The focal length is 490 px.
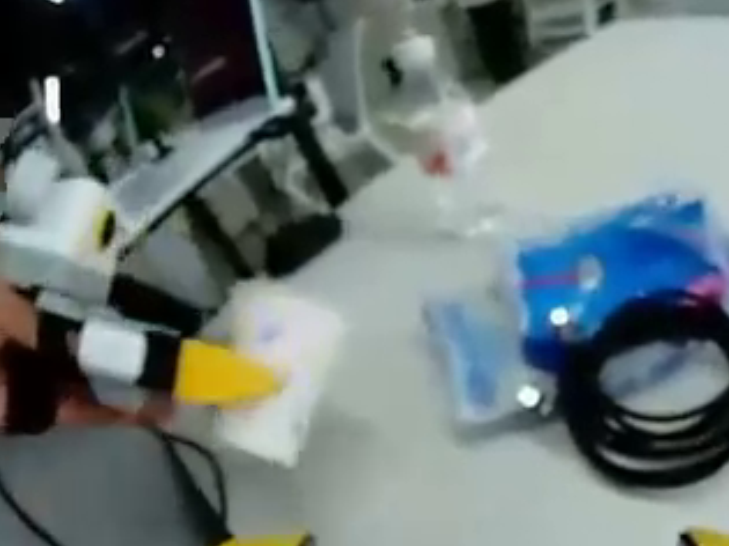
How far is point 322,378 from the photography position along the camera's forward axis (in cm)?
24.1

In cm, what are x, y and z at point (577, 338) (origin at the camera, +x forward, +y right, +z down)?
(24.6, 11.4, 3.5)

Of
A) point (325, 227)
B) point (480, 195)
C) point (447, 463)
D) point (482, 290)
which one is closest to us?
point (447, 463)

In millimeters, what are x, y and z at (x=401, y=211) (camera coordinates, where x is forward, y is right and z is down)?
(529, 39, -66)

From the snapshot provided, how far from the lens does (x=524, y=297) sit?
283 millimetres

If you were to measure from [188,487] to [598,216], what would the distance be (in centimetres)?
37.0

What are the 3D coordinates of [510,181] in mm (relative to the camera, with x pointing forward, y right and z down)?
(477, 144, -95)

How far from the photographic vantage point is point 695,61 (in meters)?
0.57

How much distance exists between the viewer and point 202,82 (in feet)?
2.27

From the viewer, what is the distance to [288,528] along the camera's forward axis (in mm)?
265

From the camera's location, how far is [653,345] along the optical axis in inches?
9.15

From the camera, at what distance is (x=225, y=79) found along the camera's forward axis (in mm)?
619

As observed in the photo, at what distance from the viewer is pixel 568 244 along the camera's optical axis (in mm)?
286

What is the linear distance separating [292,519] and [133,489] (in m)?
0.19

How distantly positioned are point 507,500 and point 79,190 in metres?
0.28

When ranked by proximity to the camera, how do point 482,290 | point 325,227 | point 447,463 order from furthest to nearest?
point 325,227
point 482,290
point 447,463

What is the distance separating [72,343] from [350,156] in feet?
4.77

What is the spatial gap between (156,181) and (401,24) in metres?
4.02

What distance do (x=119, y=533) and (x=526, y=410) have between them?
33.8cm

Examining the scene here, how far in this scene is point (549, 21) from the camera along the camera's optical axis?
257.2 centimetres

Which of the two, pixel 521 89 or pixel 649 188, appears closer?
pixel 649 188

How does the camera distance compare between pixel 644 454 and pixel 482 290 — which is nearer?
pixel 644 454

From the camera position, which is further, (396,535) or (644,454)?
(396,535)
